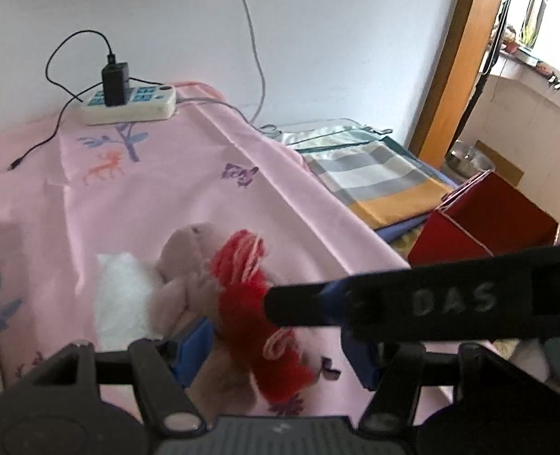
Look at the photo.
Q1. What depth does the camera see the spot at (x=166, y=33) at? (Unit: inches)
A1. 22.4 inches.

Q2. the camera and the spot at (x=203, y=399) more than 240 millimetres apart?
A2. Nope.

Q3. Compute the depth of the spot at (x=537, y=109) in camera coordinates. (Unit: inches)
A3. 66.6 inches.

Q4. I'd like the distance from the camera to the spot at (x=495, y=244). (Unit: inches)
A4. 23.4 inches.

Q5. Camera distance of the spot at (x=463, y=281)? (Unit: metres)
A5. 0.066 metres.

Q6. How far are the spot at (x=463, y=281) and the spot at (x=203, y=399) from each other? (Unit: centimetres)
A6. 14.6 centimetres.

